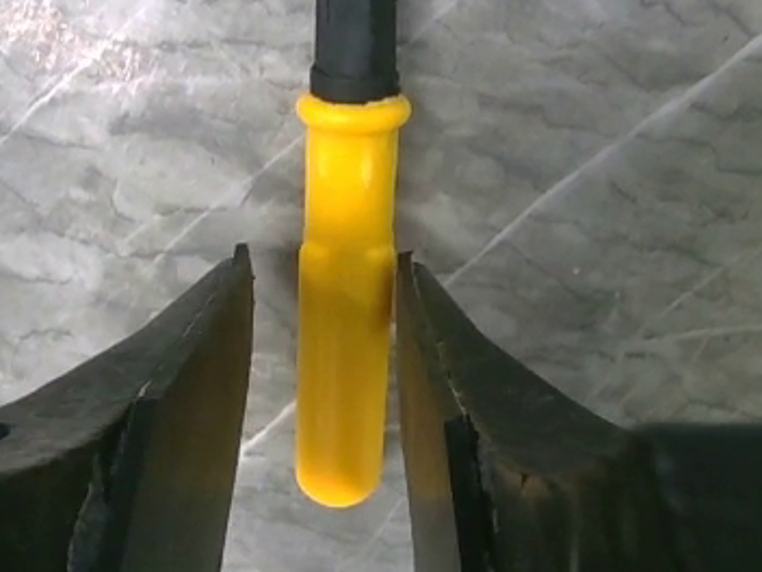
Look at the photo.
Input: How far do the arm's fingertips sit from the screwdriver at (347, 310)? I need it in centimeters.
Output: 0.7cm
